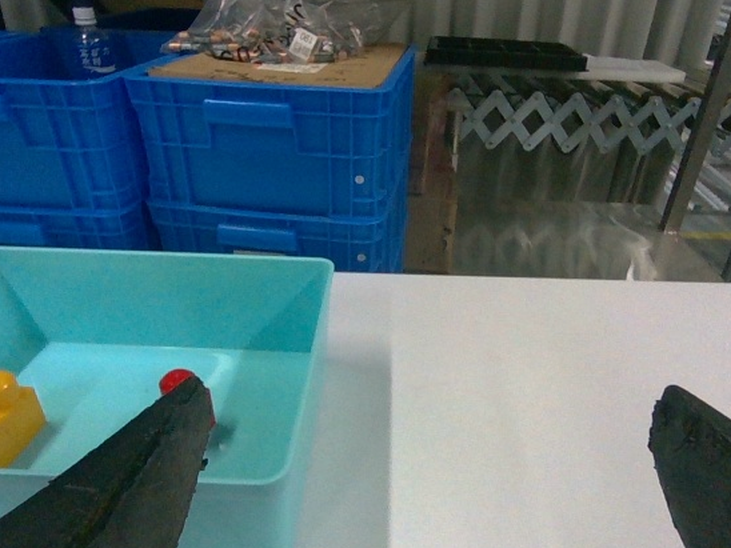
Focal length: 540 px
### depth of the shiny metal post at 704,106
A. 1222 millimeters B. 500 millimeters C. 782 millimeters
A

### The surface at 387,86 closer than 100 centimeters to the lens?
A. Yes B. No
A

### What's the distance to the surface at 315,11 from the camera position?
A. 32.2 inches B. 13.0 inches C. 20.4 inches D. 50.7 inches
A

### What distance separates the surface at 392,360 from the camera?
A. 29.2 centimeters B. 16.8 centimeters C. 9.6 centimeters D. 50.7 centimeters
D

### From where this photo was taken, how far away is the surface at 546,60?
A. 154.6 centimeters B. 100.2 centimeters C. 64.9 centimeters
A

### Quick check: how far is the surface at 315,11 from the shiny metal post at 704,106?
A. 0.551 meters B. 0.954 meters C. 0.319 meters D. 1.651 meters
B

